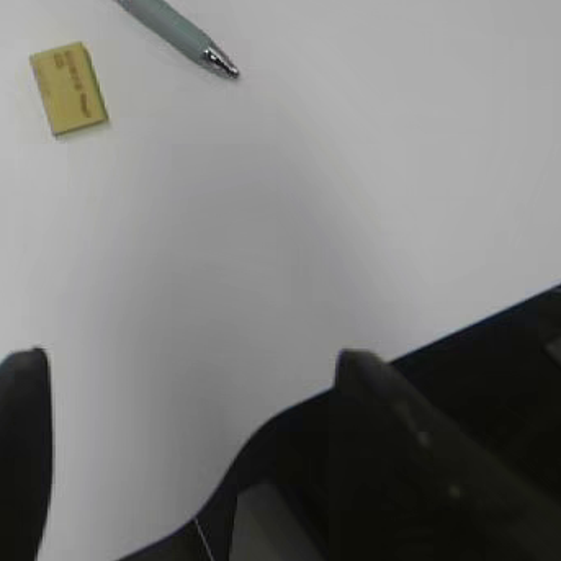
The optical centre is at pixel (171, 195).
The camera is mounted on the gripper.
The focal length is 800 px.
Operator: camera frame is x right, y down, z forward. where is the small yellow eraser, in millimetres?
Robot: (-41, -45, 306)
